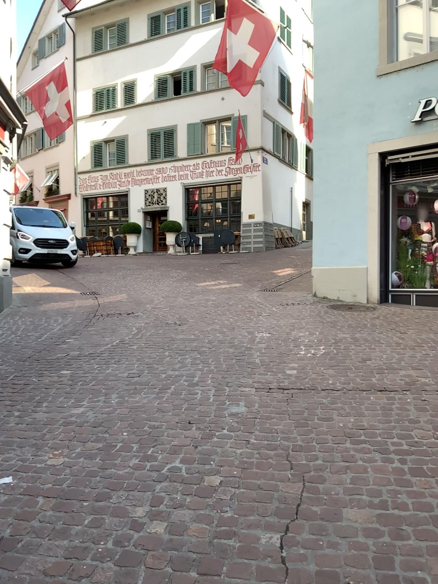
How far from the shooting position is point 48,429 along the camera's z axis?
10.7ft

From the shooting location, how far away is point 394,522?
2.12 metres

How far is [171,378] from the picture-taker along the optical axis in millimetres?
4223

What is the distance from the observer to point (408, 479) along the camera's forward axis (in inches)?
96.2

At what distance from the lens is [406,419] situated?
312cm

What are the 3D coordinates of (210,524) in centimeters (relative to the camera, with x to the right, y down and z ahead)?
(-4, 104, 216)

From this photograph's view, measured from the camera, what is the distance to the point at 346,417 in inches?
126

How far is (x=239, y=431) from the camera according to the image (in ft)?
10.1

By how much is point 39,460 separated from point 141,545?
41.5 inches

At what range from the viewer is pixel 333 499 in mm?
2309

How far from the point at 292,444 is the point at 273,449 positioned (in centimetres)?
12

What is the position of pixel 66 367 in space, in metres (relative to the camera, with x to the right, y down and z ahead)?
(-1.48, 0.74, 4.69)

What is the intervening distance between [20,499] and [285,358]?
2.77 m

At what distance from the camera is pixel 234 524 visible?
2152 millimetres

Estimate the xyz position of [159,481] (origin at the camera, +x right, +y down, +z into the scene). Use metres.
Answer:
(-0.31, 0.99, 2.53)

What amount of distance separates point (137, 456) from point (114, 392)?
1.18 m
